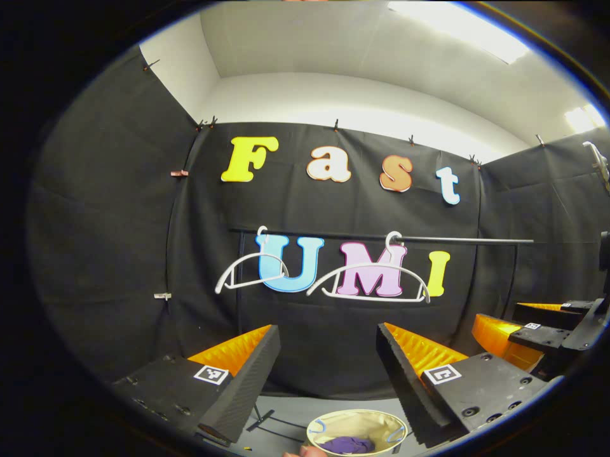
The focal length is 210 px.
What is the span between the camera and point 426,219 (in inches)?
37.03

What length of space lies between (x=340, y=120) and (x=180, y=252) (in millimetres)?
1278

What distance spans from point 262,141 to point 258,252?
0.675 m

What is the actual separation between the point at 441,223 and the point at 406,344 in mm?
1087

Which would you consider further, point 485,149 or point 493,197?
point 485,149

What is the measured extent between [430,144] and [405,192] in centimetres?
51.1

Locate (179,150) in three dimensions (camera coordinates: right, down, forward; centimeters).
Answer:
(-73.1, -49.9, 91.9)

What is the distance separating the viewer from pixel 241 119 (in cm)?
109.9

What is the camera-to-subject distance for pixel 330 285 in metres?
0.916

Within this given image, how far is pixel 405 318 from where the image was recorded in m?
0.852

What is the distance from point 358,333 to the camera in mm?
854

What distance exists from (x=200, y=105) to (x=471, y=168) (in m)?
2.056

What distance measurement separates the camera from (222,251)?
96.1 centimetres

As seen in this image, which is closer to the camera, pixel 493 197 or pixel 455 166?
pixel 493 197

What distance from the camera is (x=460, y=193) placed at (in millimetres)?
940

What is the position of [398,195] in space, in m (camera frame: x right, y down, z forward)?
(0.485, -0.204, 0.975)

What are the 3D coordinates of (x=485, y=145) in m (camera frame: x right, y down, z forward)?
(1.434, -0.810, 1.024)

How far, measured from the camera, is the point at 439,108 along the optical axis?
43.65 inches

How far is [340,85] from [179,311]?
204.3cm

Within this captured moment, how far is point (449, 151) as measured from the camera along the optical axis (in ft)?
3.381
